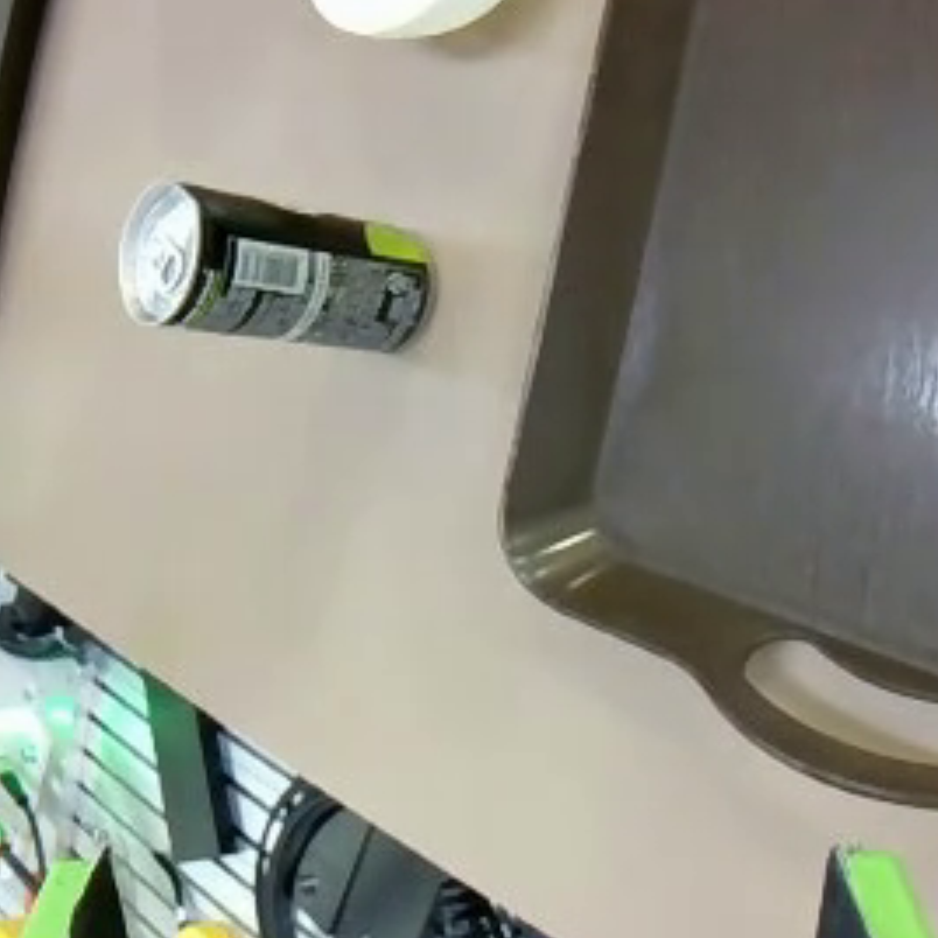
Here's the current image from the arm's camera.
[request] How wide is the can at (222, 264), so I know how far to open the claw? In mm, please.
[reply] 46
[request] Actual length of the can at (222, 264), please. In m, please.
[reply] 0.12
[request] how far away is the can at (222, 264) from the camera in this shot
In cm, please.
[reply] 43
